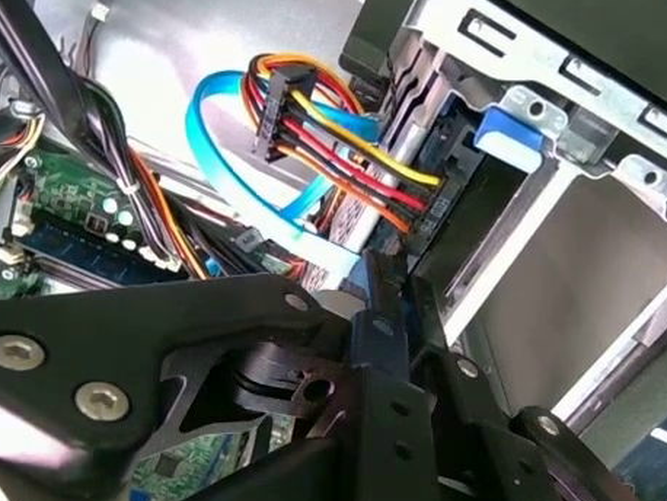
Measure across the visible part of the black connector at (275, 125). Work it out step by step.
Physical size: about 2.5 cm
Endpoints: (262, 158), (299, 65)
Size in pixels = sqrt((299 - 262)^2 + (158 - 65)^2) = 100 px
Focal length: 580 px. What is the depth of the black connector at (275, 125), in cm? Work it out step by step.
Depth = focal length * physical size / size in pixels = 580 * 2.5 / 100 = 14.5 cm
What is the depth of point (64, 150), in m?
0.297
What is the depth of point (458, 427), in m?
0.107
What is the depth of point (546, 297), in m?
0.253
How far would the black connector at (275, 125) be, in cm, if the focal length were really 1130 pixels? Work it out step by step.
Depth = focal length * physical size / size in pixels = 1130 * 2.5 / 100 = 28.2 cm
